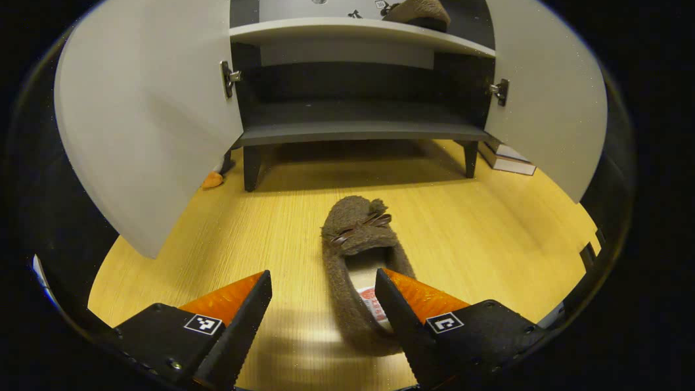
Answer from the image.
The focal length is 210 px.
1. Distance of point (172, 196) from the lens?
approx. 12.9 cm
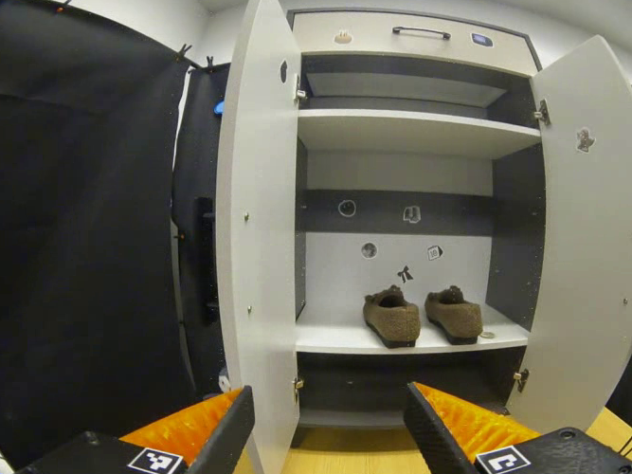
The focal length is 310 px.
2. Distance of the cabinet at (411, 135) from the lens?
approx. 54.6 cm
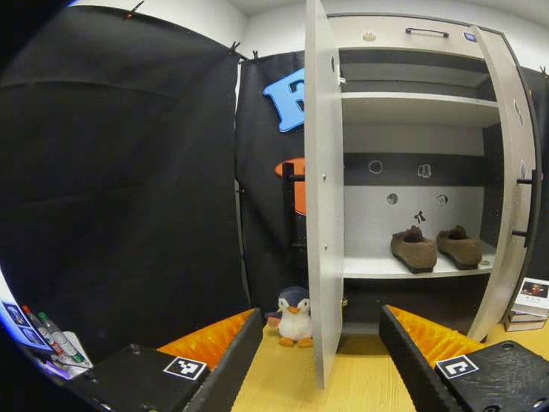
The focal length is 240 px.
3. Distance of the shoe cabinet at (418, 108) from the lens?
approx. 45.4 cm
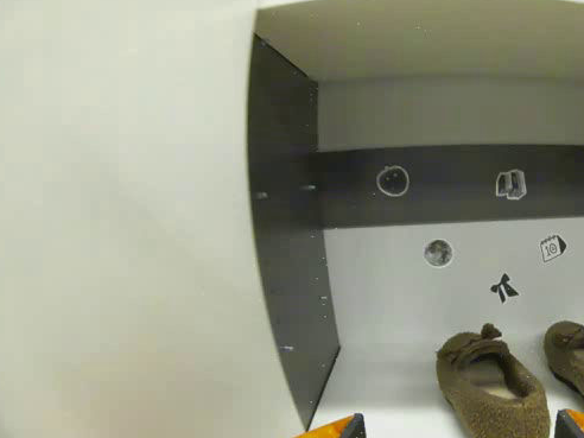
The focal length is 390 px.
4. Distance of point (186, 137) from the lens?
approx. 19.1 cm
